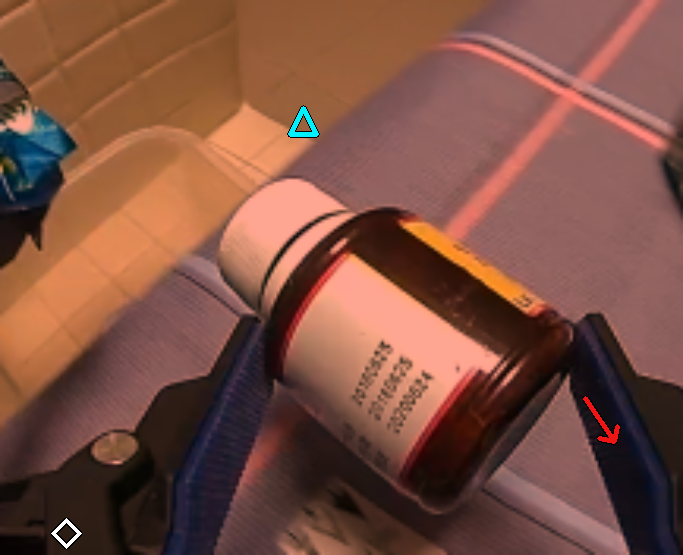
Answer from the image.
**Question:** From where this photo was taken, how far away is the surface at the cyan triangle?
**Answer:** around 1333 millimeters

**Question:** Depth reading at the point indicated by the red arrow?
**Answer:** around 88 millimeters

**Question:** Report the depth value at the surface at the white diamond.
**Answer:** around 67 millimeters

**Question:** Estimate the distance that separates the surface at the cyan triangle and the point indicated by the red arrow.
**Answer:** around 1304 millimeters

